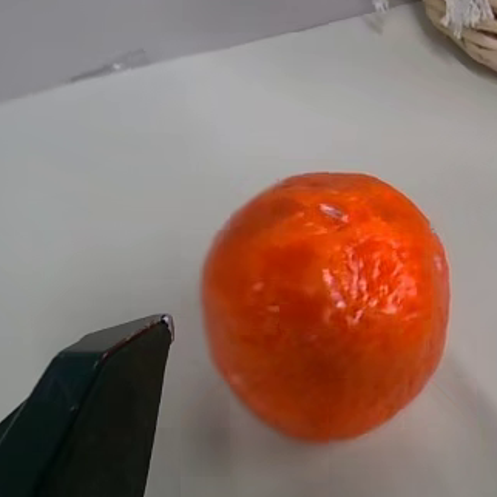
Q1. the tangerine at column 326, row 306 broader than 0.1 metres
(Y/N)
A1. N

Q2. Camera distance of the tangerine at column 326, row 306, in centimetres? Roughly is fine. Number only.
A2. 14

